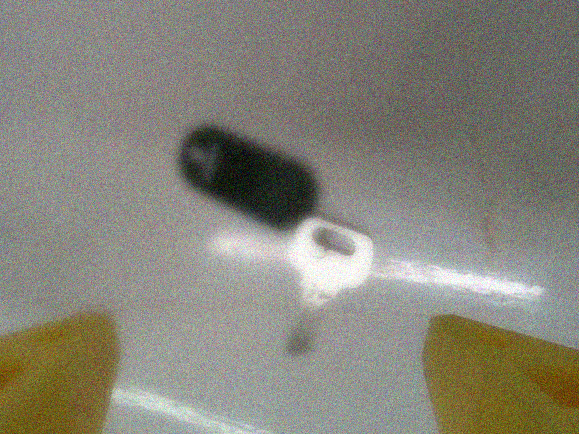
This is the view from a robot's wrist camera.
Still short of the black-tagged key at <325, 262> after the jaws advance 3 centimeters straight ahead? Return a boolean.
True

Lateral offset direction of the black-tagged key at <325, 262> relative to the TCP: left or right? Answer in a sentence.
Relative to the end effector, the black-tagged key at <325, 262> falls on the right.

